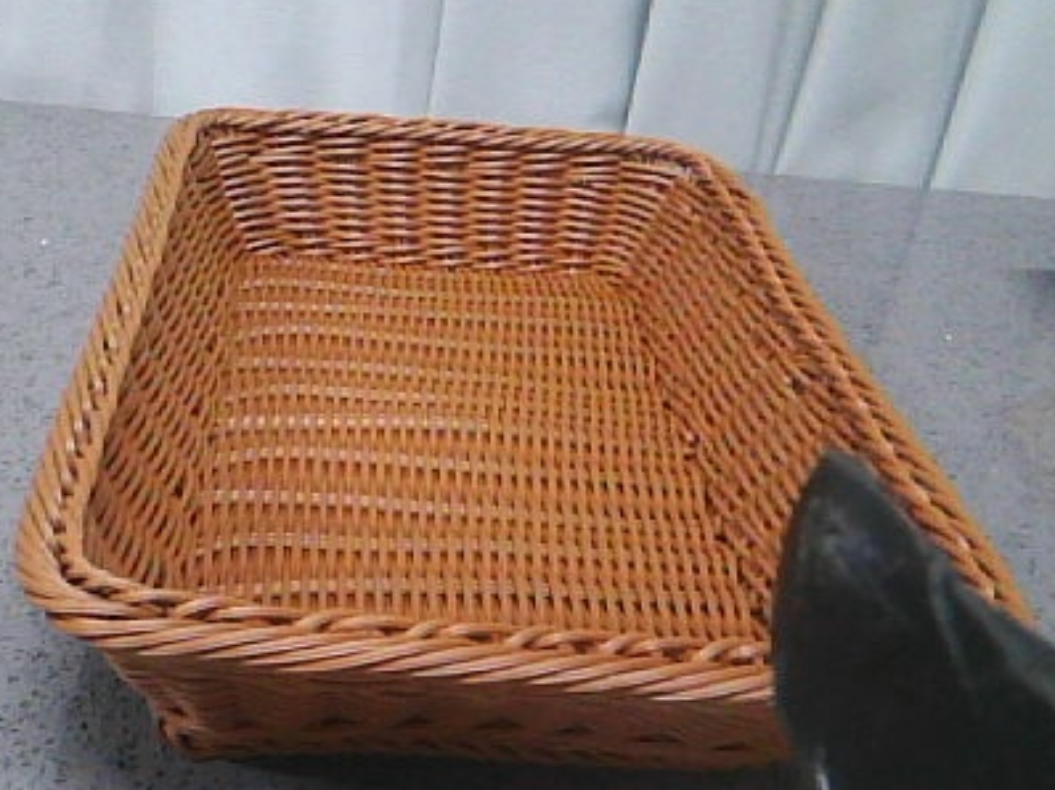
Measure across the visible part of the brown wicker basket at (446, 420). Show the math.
Physical size ≈ 24.4 cm
Opposite edges: (54, 428), (923, 451)
Size in the image = √((923 - 54)² + (451 - 428)²) = 869 px
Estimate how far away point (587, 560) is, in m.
0.406
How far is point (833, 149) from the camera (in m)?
0.777
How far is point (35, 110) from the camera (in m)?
0.741
